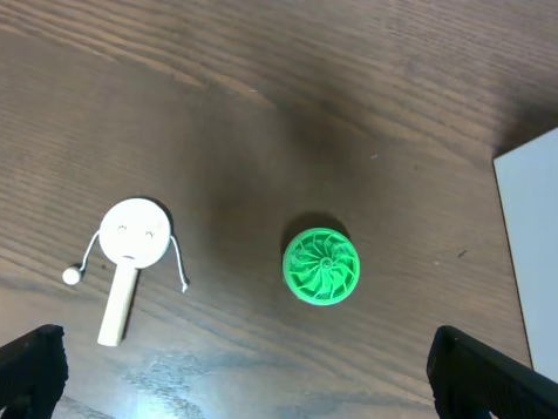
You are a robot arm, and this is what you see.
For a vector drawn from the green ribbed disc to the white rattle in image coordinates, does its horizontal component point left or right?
left
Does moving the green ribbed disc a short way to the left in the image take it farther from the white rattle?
no
